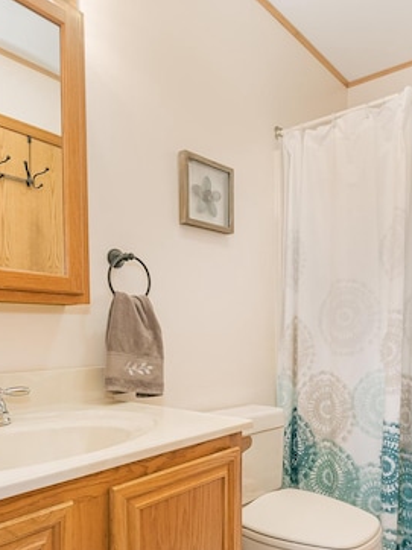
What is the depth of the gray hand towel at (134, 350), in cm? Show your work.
Edges: (133, 294), (133, 394)
True span ≈ 30.1 cm
Span in pixels = 394 − 294 = 100 px
Focal length ≈ 430 px
Depth = focal length × true span / span in pixels = 430 × 30.1 / 100 = 129.4 cm
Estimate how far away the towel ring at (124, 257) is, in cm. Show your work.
Edges: (113, 248), (113, 294)
True span ≈ 14.2 cm
Span in pixels = 294 − 248 = 46 px
Depth = focal length × true span / span in pixels = 430 × 14.2 / 46 = 132.7 cm
